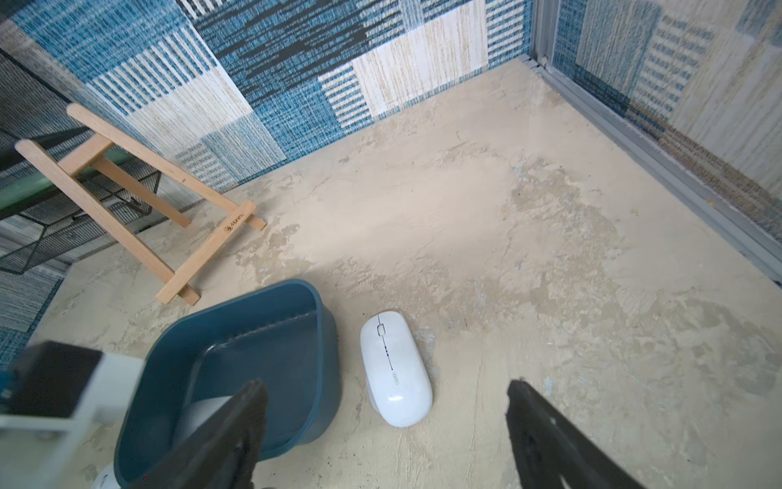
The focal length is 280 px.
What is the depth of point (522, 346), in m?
0.277
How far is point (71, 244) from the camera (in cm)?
52.9
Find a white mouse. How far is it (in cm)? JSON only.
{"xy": [397, 379], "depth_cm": 26.9}
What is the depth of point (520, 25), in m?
0.517
